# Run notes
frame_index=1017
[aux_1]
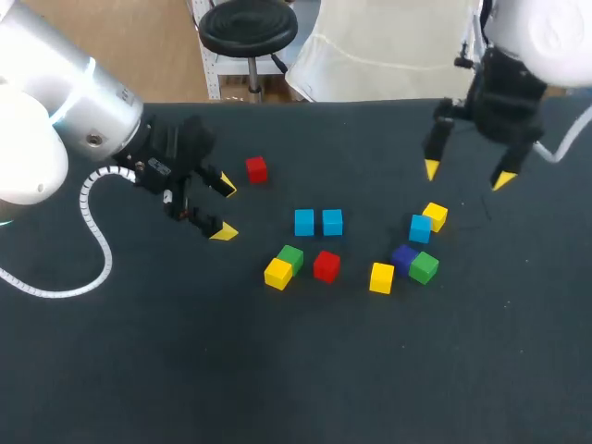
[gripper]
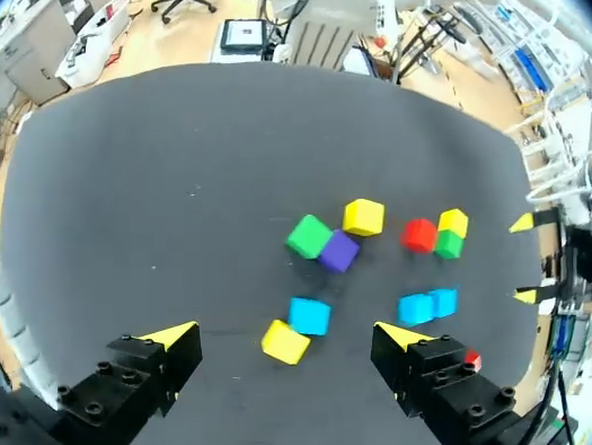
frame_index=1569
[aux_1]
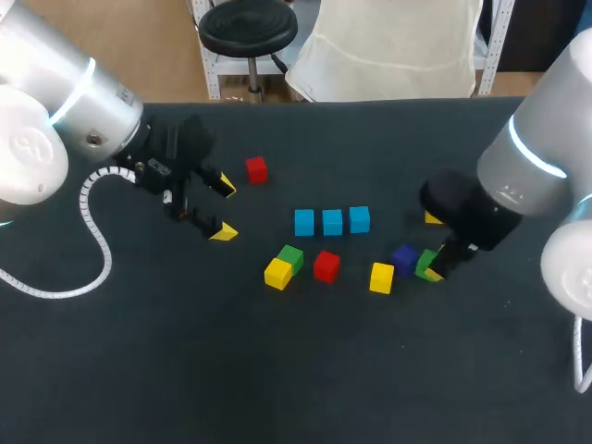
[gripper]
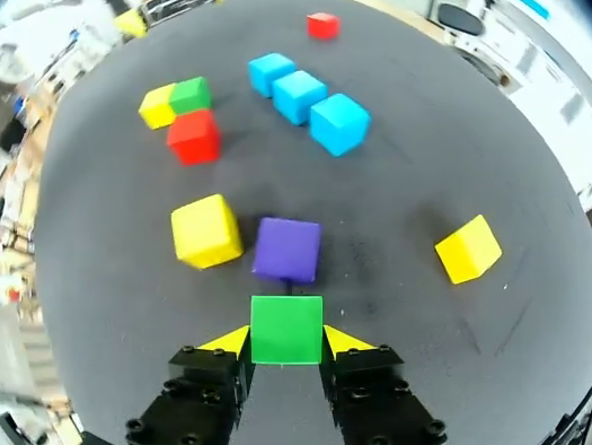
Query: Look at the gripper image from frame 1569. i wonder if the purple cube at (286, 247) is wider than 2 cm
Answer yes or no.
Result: yes
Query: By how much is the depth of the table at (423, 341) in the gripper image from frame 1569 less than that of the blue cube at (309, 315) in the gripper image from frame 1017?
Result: 8.5 cm
